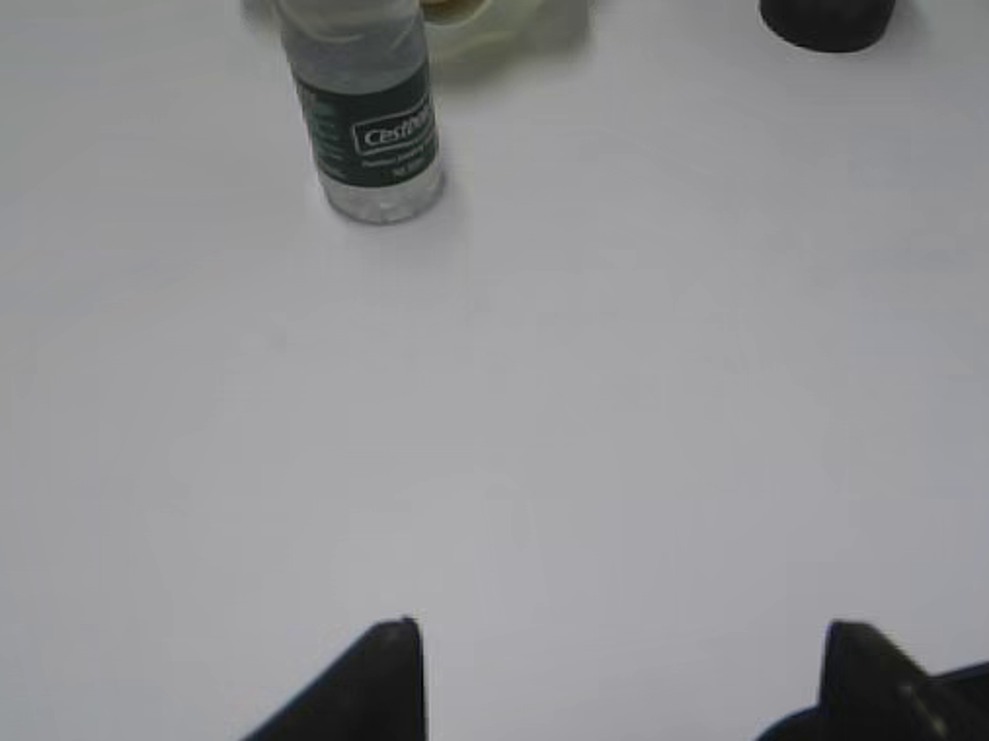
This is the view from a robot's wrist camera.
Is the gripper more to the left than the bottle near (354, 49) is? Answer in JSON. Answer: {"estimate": false}
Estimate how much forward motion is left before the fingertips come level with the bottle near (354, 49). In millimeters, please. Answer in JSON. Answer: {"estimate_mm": 296}
